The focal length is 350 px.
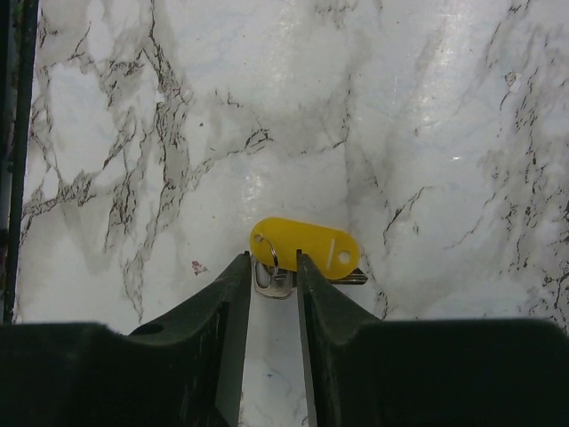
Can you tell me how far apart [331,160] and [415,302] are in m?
0.072

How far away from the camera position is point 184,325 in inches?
3.06

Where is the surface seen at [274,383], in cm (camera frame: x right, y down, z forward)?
(-0.6, 8.5, 17.4)

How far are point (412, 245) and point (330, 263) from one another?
3.6cm

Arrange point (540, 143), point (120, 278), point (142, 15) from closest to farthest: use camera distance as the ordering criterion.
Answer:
point (540, 143), point (142, 15), point (120, 278)

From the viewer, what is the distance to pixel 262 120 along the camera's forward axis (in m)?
0.153

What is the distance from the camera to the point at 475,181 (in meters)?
0.139

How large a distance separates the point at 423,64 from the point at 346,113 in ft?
0.114

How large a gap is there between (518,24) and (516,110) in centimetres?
3.1

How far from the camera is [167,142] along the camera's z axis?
16.5 cm

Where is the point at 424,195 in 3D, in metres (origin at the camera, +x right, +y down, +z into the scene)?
(0.057, -0.008, 0.144)

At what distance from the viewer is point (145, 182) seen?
17.1cm

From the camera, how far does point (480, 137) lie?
0.136 meters

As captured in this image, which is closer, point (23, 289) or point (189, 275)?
point (189, 275)

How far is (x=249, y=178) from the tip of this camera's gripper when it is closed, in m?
0.039

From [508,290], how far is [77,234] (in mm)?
209

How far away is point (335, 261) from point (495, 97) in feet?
0.296

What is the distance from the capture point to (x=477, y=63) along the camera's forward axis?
132mm

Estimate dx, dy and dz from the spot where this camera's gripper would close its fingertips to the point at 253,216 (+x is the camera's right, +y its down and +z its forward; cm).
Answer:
(-0.9, -1.9, 1.3)

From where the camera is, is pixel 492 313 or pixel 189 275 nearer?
pixel 492 313

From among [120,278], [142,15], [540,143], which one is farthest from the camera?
[120,278]

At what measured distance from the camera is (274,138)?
0.154 m

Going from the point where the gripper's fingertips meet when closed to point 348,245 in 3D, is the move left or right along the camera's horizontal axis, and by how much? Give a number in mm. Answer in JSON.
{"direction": "right", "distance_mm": 33}

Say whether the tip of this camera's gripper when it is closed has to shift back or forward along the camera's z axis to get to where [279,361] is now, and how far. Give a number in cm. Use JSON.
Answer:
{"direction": "forward", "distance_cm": 2.3}

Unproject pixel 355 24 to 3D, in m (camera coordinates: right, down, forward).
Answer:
(0.027, -0.077, 0.139)

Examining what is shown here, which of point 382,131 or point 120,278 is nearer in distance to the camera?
point 382,131

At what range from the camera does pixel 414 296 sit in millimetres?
152
